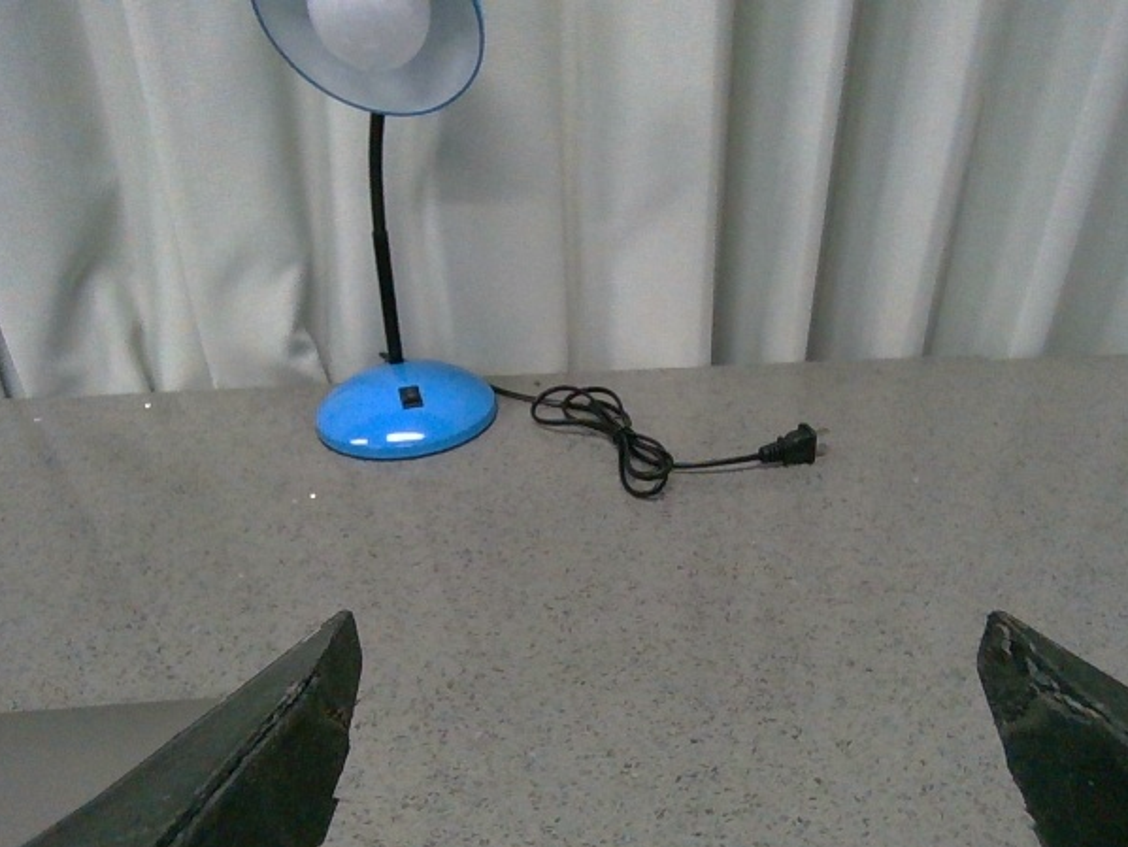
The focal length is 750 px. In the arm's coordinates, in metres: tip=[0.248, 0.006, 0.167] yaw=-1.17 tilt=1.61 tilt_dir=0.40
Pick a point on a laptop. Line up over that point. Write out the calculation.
Laptop: at (85, 753)
Where the gripper would land: below the picture
Gap right in the picture ≈ -0.237 m
Gap up in the picture ≈ 0.149 m
Picture right, in the arm's axes = (cos(yaw), sin(yaw)) = (cos(-1.17), sin(-1.17)) = (0.390, -0.921)
Picture up, in the arm's axes = (-sin(yaw), cos(yaw)) = (0.921, 0.390)
Move = gap right · picture right + gap up · picture up = -0.237 · (0.390, -0.921) + 0.149 · (0.921, 0.390) = (0.045, 0.276) m
New position = tip + move = (0.248, 0.006) + (0.045, 0.276) = (0.293, 0.282) m
Length of the move = √(0.045² + 0.276²) = 0.280 m
Lined up already (within 0.02 m)? 0.280 ≥ 0.02, so no
